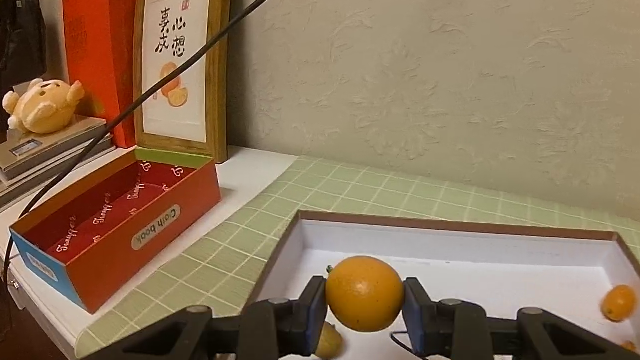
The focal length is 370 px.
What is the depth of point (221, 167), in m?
0.554
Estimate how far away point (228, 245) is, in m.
0.377
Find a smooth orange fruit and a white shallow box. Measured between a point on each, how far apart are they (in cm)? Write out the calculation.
Smooth orange fruit: pixel (362, 287), depth: about 13.7 cm
White shallow box: pixel (563, 272), depth: about 33.5 cm
Gap across the image: about 20.2 cm
Depth gap = 33.5 - 13.7 = 19.8 cm
Straight-line distance = sqrt(gap across the image^2 + depth gap^2) = sqrt(20.2^2 + 19.8^2) = 28.3 cm
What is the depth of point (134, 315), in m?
0.276
